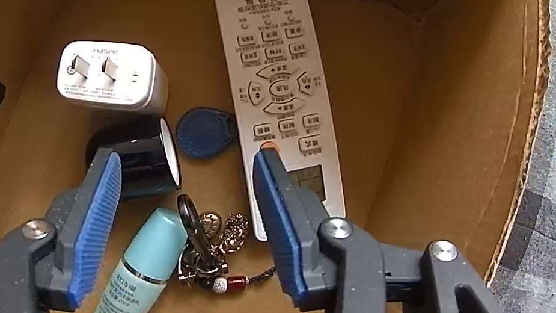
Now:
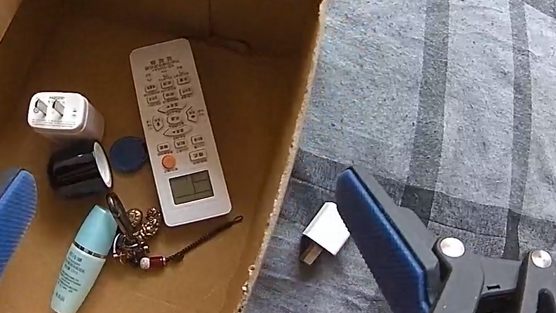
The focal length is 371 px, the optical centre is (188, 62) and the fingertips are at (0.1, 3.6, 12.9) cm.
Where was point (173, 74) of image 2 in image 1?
[279, 22]
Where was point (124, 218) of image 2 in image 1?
[198, 227]
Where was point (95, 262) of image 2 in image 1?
[153, 290]
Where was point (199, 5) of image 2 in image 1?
out of view
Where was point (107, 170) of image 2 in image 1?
[173, 158]
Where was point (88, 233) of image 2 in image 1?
[144, 251]
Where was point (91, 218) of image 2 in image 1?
[149, 229]
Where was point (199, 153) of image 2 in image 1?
[312, 140]
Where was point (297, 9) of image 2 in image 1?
out of view
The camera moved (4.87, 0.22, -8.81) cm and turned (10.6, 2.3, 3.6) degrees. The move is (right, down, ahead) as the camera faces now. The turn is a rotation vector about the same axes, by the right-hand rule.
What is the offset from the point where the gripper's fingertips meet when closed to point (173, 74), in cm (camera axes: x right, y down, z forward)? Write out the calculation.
Match in image 1: (279, 22)
Lens distortion: small
Without the rotation = (279, 22) rotated by (-10.6, -2.3, -3.6) degrees = (262, 86)
Disparity in x = 262 − 173 = 89 px
Pixels from centre = 262 − 188 = 74 px
Depth = (focal length × move right − pixels from centre × move ahead) / disparity = (371 × 4.87 − 74 × (-8.81)) / 89 = (1806.77 − (-651.94)) / 89 = 2458.71 / 89 = 27.6 cm
Right of the camera = (x − centre x) × depth / focal length = (173 − 188) × 27.6 / 371 = -1.1 cm
Down from the camera = (y − centre y) × depth / focal length = (74 − 62) × 27.6 / 371 = 0.9 cm
From the fingertips = (right, down, depth) − fingertips = (-1.1, 0.9, 27.6) − (0.1, 3.6, 12.9) = (-1.2, -2.7, 14.7) cm
Would the fingertips close on that exact spot? no
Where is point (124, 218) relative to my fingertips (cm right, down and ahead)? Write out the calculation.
Match in image 1: (198, 227)
Lens distortion: large, but it has little effect on this depth
Without the rotation = (198, 227) rotated by (-10.6, -2.3, -3.6) degrees = (197, 317)
Disparity in y = 317 − 218 = 99 px
Pixels from centre = 317 − 62 = 255 px
Depth = (focal length × move down − pixels from centre × move ahead) / disparity = (371 × 0.22 − 255 × (-8.81)) / 99 = (81.62 − (-2246.55)) / 99 = 2328.17 / 99 = 23.5 cm
Right of the camera ≈ -4.4 cm
Down from the camera ≈ 10.6 cm
From the fingertips = (right, down, depth) − fingertips = (-4.4, 10.6, 23.5) − (0.1, 3.6, 12.9) = (-4.5, 7.0, 10.6) cm
Would the fingertips close on that exact spot? no
